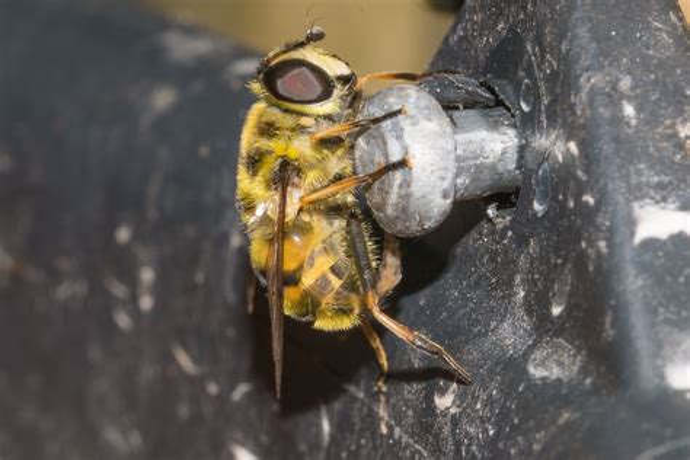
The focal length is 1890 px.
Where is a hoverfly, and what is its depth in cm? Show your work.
Location: (313, 200)
Opposite edges: (290, 42), (383, 374)
Span in pixels = √((383 - 290)² + (374 - 42)²) = 345 px
True span ≈ 1.5 cm
Depth = focal length × true span / span in pixels = 1890 × 1.5 / 345 = 8.2 cm
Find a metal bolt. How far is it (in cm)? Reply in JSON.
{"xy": [434, 157], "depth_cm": 6.8}
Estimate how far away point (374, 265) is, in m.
0.082
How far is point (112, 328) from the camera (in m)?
0.101
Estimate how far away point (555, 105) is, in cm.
6.8
